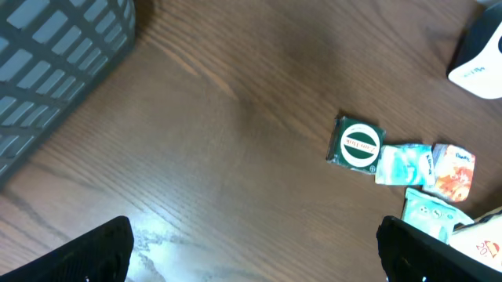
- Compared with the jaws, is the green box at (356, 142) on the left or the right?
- Right.
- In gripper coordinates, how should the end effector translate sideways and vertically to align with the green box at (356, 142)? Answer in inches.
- Right 5.3 in, then down 2.9 in.
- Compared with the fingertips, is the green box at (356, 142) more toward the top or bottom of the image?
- Top.
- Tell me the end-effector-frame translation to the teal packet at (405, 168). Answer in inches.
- Right 7.9 in, then down 4.2 in, then forward 8.4 in.
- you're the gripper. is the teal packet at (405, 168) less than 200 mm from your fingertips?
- No.
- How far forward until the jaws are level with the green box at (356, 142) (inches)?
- 8.9 in.
